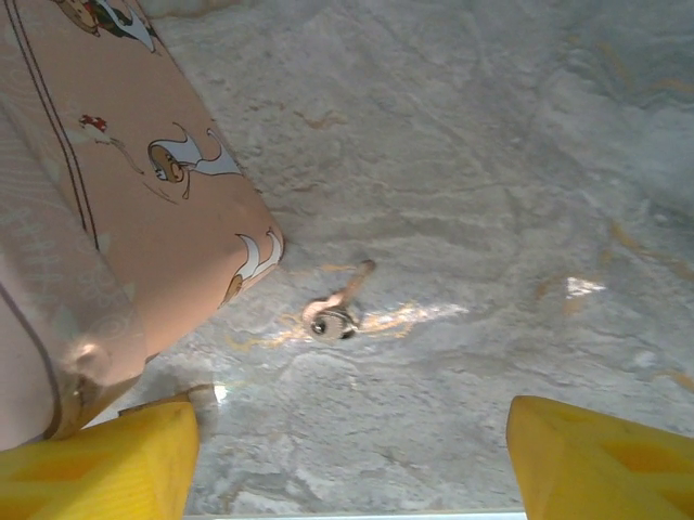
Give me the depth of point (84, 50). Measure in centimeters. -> Roughly 10.4 centimeters.
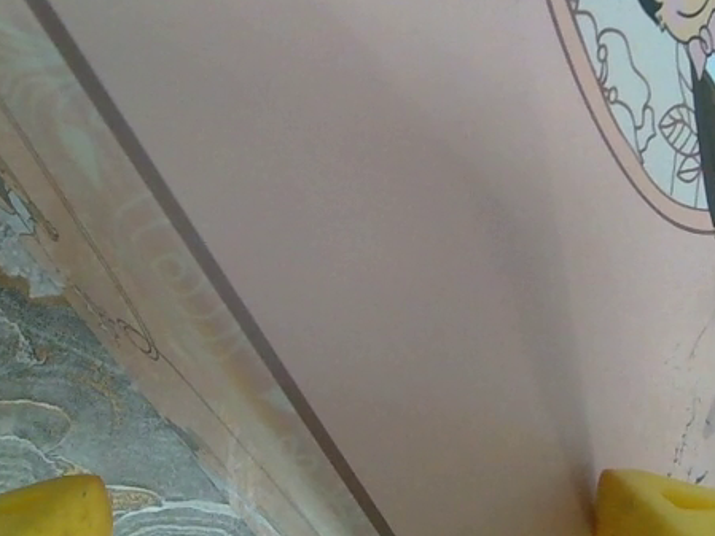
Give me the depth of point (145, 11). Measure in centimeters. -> Roughly 5.2 centimeters.
